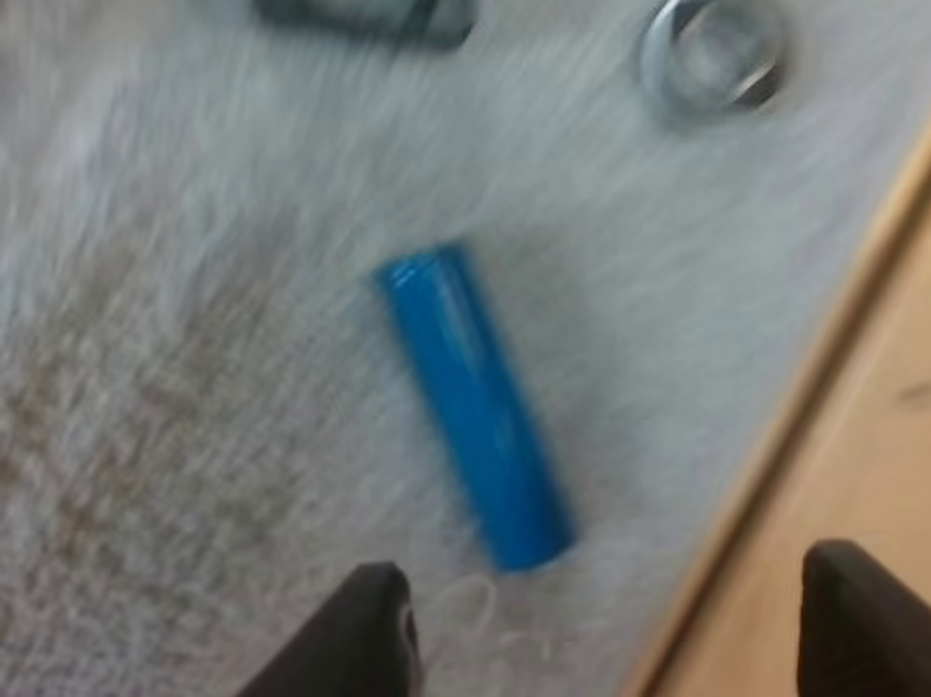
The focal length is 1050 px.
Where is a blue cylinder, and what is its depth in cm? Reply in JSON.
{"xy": [443, 324], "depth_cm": 20.5}
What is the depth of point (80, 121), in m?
0.204
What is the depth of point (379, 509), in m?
0.214
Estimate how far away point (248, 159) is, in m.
0.210
